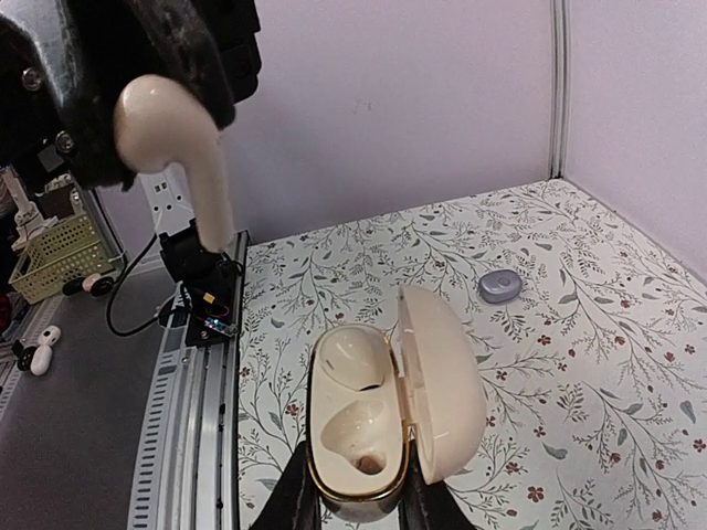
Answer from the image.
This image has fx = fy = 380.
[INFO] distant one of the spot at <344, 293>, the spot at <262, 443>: spot at <344, 293>
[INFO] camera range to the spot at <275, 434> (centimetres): 37.5
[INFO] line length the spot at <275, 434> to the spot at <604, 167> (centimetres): 76.0
